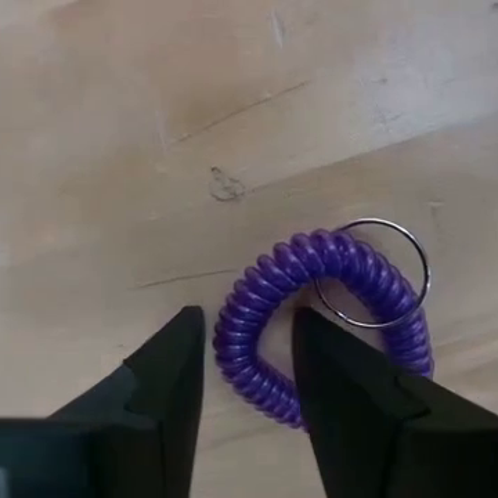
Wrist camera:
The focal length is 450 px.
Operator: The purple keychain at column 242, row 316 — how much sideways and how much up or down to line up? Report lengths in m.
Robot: Left by 0.005 meters and up by 0.012 meters.
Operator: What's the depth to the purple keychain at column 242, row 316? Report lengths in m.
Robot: 0.091 meters.
